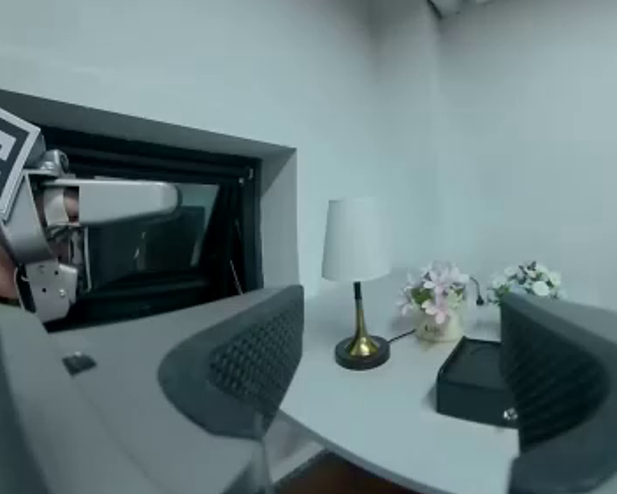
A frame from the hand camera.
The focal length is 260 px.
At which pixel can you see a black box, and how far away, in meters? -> x=466, y=378, 0.367 meters
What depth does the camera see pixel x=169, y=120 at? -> ~0.746 meters.
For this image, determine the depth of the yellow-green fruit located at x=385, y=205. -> Not in this picture.
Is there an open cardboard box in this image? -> Nope.
